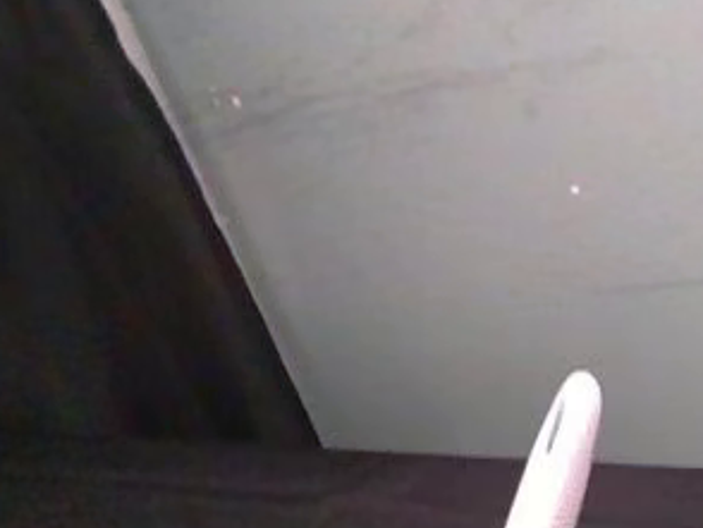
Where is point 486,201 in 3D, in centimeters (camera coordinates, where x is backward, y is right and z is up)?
(-79.8, 11.6, 5.3)

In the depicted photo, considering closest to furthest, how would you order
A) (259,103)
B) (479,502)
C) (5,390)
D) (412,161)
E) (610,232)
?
(479,502)
(610,232)
(412,161)
(259,103)
(5,390)

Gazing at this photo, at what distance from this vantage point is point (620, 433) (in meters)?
0.824

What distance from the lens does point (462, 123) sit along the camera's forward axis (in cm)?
77.5

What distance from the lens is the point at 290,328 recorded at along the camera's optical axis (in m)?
1.028

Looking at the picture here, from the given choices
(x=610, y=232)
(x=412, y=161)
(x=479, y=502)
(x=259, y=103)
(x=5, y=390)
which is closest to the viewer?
(x=479, y=502)

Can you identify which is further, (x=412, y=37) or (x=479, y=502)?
(x=412, y=37)

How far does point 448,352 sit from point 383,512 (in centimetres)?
43.5

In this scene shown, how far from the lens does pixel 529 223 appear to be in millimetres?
780

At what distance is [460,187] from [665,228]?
0.182 metres

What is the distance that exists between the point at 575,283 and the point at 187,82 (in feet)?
1.423

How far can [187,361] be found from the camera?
1.016 metres

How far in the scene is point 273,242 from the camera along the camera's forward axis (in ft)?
3.219

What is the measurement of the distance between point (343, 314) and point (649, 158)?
1.255 feet

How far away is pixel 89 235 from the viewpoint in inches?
38.42

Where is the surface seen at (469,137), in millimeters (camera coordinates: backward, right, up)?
(-778, 99, 105)

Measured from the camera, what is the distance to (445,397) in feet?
3.065

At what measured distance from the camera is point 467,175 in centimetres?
79.5

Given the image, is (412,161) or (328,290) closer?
(412,161)

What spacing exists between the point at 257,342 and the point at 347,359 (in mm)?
98

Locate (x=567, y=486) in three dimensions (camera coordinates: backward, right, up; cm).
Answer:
(-14.0, 3.3, -3.4)

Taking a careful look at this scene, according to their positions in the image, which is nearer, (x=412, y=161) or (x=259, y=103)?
(x=412, y=161)

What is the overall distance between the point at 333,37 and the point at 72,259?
1.183ft
